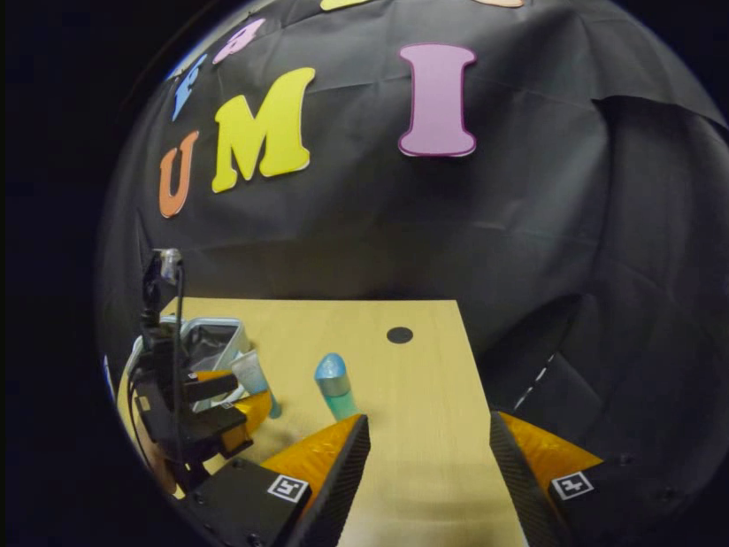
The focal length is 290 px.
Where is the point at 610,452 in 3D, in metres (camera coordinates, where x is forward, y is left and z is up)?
(0.363, -0.636, -0.568)

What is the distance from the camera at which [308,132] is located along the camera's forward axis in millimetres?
547

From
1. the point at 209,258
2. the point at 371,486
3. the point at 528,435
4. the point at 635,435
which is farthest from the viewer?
the point at 209,258

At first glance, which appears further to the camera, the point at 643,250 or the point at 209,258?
the point at 209,258

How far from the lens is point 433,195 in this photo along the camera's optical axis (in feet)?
1.824

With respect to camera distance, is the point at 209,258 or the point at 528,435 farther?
the point at 209,258

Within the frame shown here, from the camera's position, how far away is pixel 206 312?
74.7cm

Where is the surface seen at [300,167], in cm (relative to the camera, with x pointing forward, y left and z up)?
(58.6, 16.0, 27.3)

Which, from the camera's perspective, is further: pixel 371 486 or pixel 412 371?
pixel 412 371

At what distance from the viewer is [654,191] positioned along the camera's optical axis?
1.006ft

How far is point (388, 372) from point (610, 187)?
705 millimetres

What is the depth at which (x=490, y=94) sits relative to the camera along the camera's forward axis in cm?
42.4

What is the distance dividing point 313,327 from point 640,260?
2.531 feet

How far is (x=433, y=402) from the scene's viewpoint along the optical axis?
0.378 meters

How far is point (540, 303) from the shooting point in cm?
61.1

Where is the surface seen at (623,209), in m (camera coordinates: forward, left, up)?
(0.412, -0.577, 0.192)

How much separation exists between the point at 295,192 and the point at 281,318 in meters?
0.344

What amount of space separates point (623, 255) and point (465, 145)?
465mm

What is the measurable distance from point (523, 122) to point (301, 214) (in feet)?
1.831

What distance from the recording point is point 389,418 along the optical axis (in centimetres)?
36.2

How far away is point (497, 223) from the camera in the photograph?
557 millimetres

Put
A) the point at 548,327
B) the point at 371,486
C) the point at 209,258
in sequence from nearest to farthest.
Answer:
the point at 371,486, the point at 548,327, the point at 209,258

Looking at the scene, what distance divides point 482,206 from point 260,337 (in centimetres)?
60.2
